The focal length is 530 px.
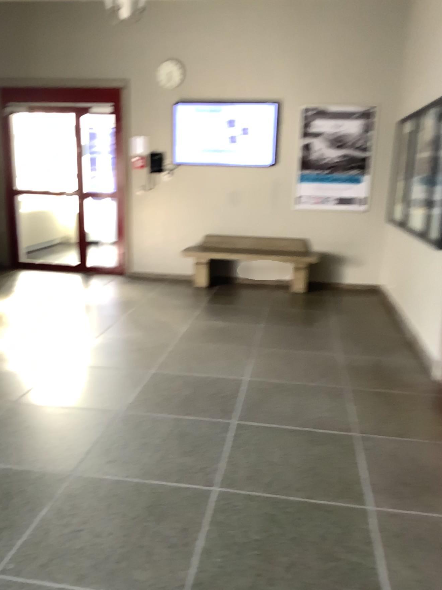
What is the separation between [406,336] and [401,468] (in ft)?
7.54

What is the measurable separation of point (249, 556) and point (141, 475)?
709 mm

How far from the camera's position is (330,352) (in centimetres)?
429

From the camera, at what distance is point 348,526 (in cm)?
219

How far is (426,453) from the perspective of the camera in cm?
277

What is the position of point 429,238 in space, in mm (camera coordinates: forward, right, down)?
(4363, 1687, -458)

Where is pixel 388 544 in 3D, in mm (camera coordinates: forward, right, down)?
(2090, 658, 978)

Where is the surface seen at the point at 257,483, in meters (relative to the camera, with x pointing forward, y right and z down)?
(2.46, 0.17, 0.87)

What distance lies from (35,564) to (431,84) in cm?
458

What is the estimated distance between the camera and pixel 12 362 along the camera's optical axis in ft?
12.8

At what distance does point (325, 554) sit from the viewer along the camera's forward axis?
2026 millimetres

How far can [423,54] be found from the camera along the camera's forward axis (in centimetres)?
494

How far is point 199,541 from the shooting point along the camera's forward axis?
6.77ft

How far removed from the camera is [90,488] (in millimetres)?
2383

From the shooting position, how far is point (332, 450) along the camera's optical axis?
2775 mm

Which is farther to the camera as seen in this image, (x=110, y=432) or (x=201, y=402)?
(x=201, y=402)

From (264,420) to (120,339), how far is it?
1.77 metres

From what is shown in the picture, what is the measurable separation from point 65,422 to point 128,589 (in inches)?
52.8

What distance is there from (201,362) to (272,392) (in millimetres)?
690
